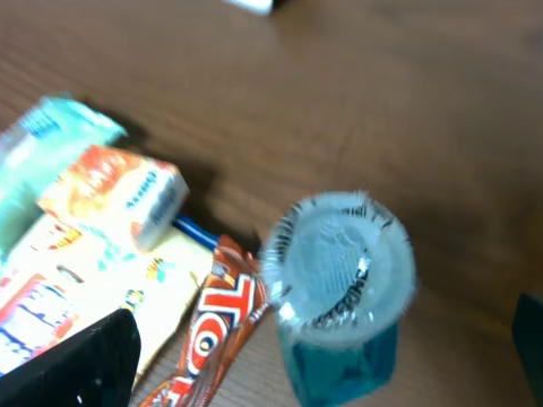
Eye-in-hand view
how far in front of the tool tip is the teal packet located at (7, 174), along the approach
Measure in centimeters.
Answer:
Estimated 15.3 cm.
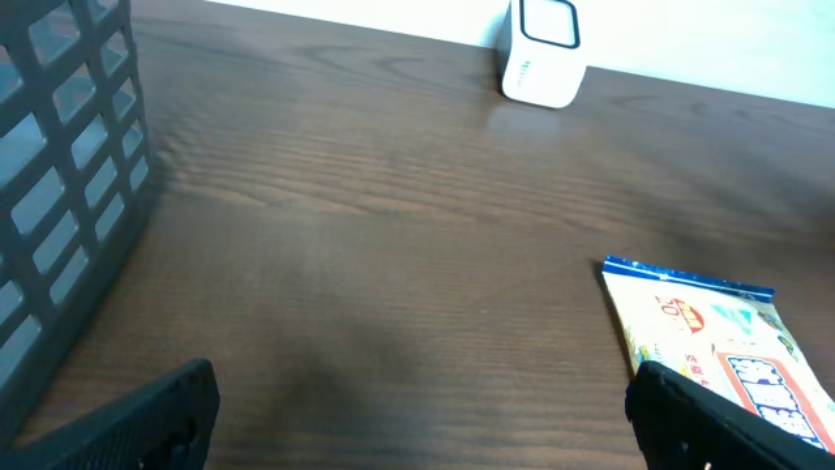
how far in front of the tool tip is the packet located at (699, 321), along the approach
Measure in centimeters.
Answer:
Estimated 15.7 cm.
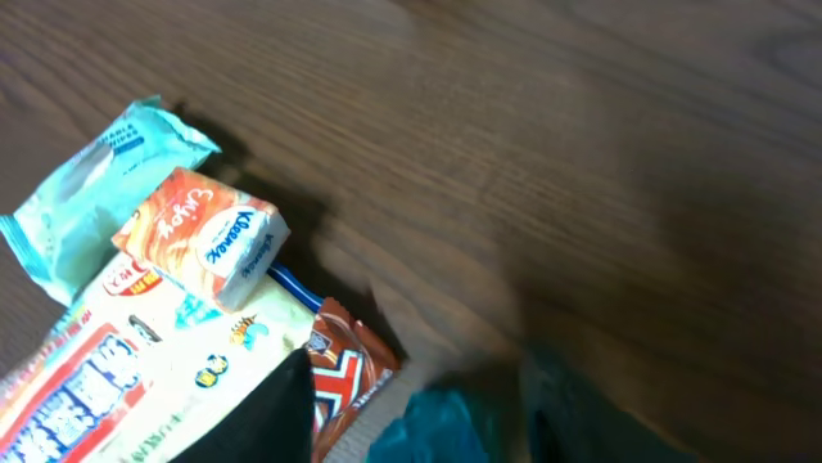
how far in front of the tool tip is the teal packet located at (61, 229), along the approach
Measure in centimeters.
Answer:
Estimated 13.2 cm.
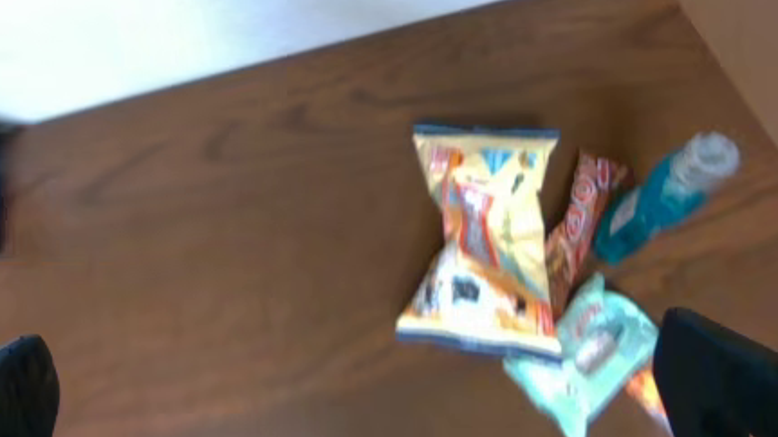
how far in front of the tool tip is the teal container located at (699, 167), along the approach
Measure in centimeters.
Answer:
Estimated 29.8 cm.
